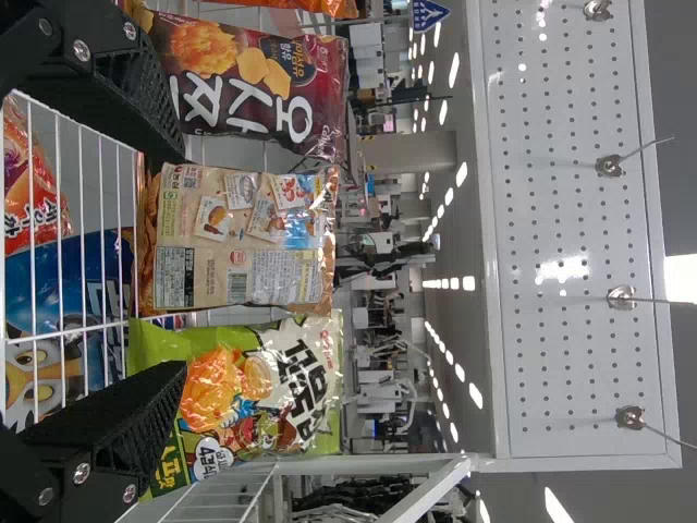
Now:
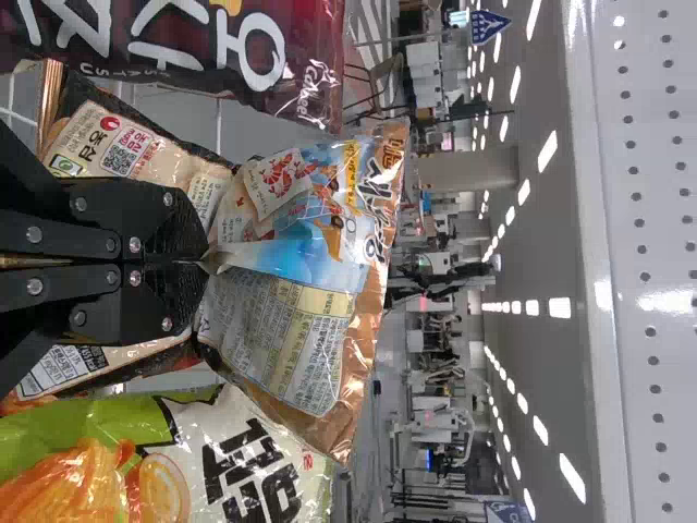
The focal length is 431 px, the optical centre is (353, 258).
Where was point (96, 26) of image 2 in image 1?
[211, 110]
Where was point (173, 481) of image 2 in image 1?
[262, 370]
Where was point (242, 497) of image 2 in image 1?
[298, 381]
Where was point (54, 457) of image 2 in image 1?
[208, 353]
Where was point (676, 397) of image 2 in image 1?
[527, 315]
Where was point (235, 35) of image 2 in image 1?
[286, 111]
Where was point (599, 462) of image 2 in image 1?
[489, 350]
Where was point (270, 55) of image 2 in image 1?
[304, 120]
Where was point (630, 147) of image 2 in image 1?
[507, 183]
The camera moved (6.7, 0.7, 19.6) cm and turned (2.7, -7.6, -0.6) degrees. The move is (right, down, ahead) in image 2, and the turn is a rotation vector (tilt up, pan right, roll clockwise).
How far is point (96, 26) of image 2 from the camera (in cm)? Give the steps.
In image 1: (211, 110)
Lens distortion: small
Corrected for the turn = (211, 110) rotated by (-2.7, 7.6, 0.6) degrees = (275, 136)
Shift in x = 275 - 96 = 179 px
Pixels from centre = 275 - 353 = -78 px
Depth = (focal length * move right - pixels from centre * move ahead) / shift = (431 * 6.7 - (-78) * 19.6) / 179 = (2887.7 - (-1528.8)) / 179 = 4416.5 / 179 = 24.7 cm
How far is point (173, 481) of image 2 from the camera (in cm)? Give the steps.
In image 1: (262, 370)
Lens distortion: small
Corrected for the turn = (262, 370) rotated by (-2.7, 7.6, 0.6) degrees = (318, 389)
Shift in x = 318 - 173 = 145 px
Pixels from centre = 318 - 353 = -35 px
Depth = (focal length * move right - pixels from centre * move ahead) / shift = (431 * 6.7 - (-35) * 19.6) / 145 = (2887.7 - (-686)) / 145 = 3573.7 / 145 = 24.6 cm
